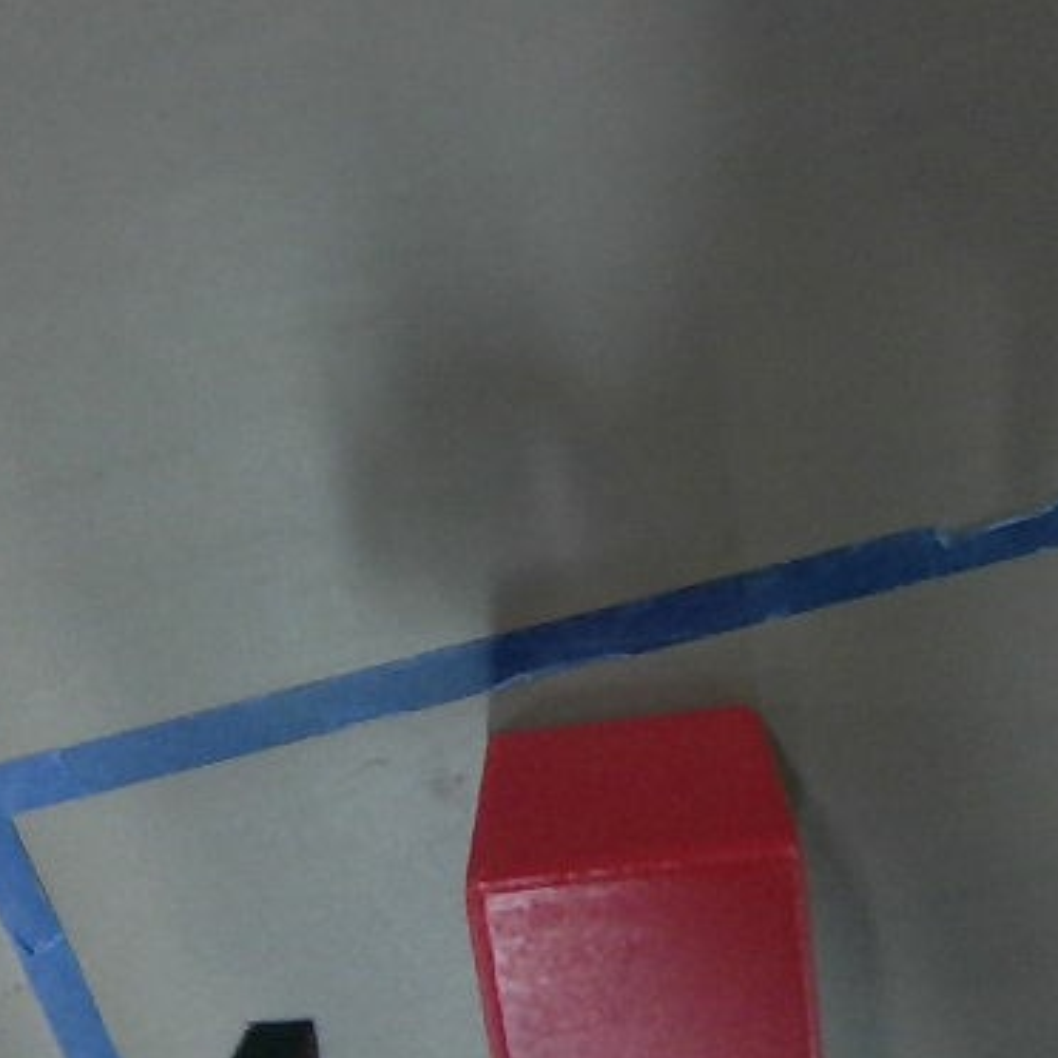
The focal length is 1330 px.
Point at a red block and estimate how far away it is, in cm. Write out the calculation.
Pixel: (638, 868)
Opposite edges: (475, 947), (806, 909)
Apparent size = sqrt((806 - 475)^2 + (947 - 909)^2) = 333 px
Actual size: about 4.9 cm
Depth = focal length * actual size / apparent size = 1330 * 4.9 / 333 = 19.6 cm
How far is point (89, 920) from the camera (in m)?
0.247
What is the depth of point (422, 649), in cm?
23.4
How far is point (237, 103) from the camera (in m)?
0.211
